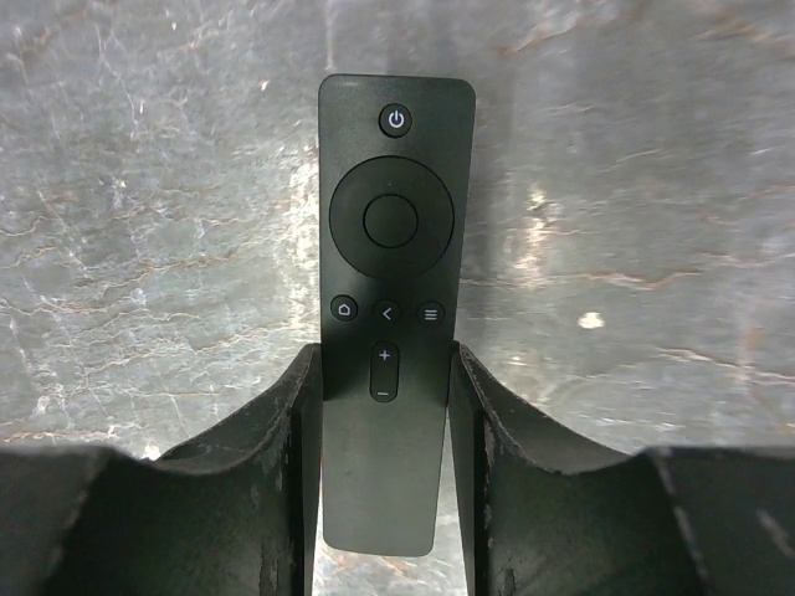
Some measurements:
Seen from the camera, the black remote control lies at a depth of 11.8 cm.
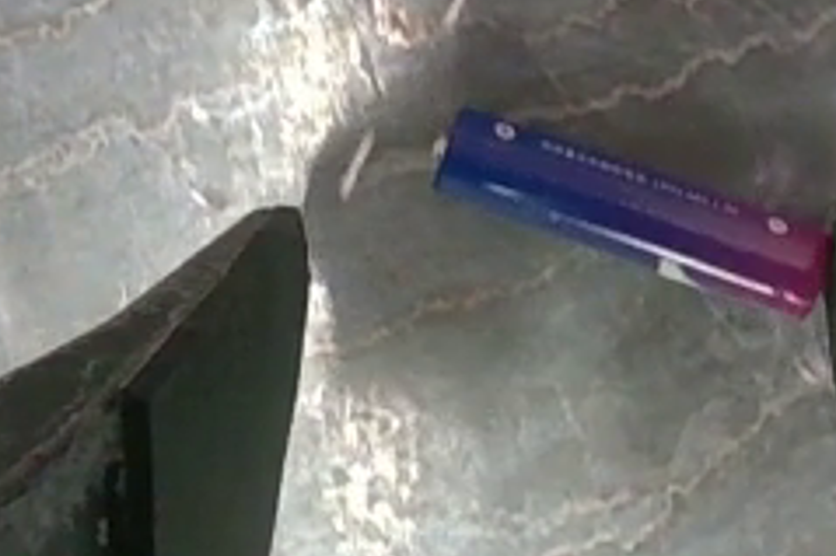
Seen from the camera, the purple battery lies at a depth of 14.6 cm.
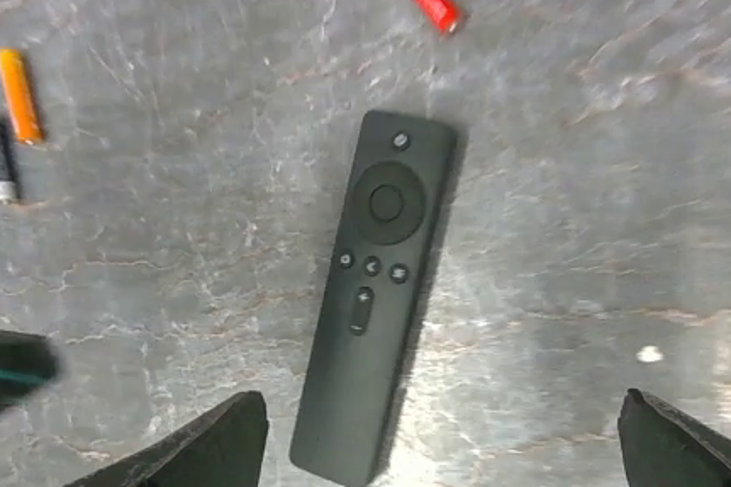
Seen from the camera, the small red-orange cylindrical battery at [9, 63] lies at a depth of 30.5 cm.
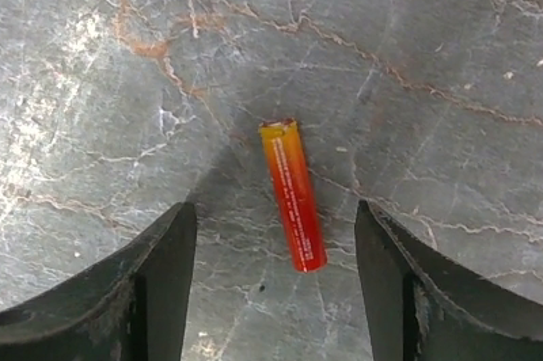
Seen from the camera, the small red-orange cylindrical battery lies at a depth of 14.3 cm.
